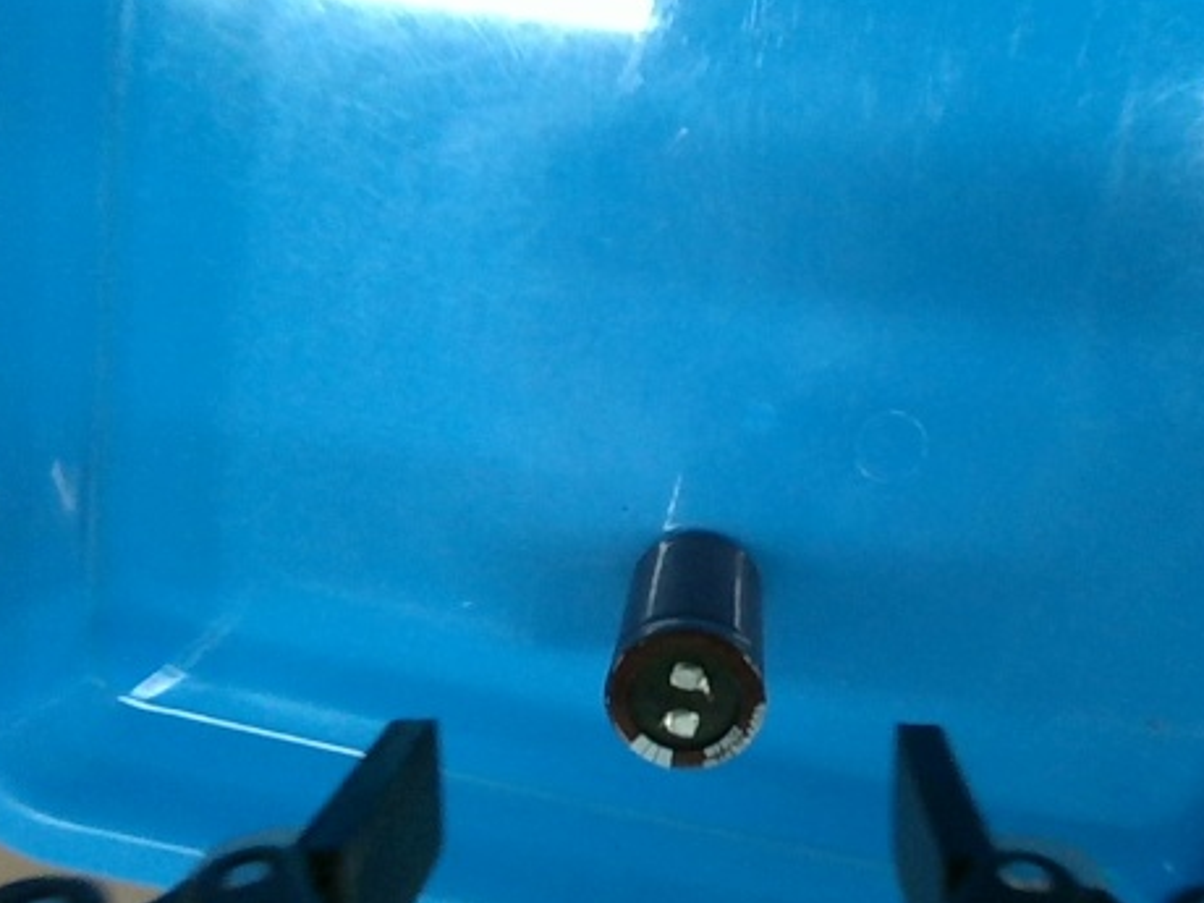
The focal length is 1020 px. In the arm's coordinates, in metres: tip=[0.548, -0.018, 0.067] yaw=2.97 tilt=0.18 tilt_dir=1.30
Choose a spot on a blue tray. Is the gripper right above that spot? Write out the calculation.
Blue tray: pixel (37, 302)
Where the gripper would land: (676, 703)
Gap right in the picture ≈ -0.128 m
Gap up in the picture ≈ 0.074 m
Picture right, in the arm's axes = (cos(yaw), sin(yaw)) = (cos(2.97), sin(2.97)) = (-0.985, 0.171)
Picture up, in the arm's axes = (-sin(yaw), cos(yaw)) = (-0.171, -0.985)
Move = gap right × picture right + gap up × picture up = -0.128 × (-0.985, 0.171) + 0.074 × (-0.171, -0.985) = (0.113, -0.095) m
New position = tip + move = (0.548, -0.018) + (0.113, -0.095) = (0.661, -0.113) m
Distance to move = √(0.113² + (-0.095)²) = 0.148 m
Lined up (within 0.02 m)? 0.148 ≥ 0.02, so no
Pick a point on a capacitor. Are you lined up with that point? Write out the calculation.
Capacitor: pixel (687, 653)
Where the gripper would land: (676, 703)
Gap right in the picture ≈ 0.002 m
Gap up in the picture ≈ 0.010 m
Picture right, in the arm's axes = (cos(yaw), sin(yaw)) = (cos(2.97), sin(2.97)) = (-0.985, 0.171)
Picture up, in the arm's axes = (-sin(yaw), cos(yaw)) = (-0.171, -0.985)
Move = gap right × picture right + gap up × picture up = 0.002 × (-0.985, 0.171) + 0.010 × (-0.171, -0.985) = (-0.004, -0.010) m
New position = tip + move = (0.548, -0.018) + (-0.004, -0.010) = (0.544, -0.028) m
Distance to move = √((-0.004)² + (-0.010)²) = 0.011 m
Lined up (within 0.02 m)? 0.011 < 0.02, so yes
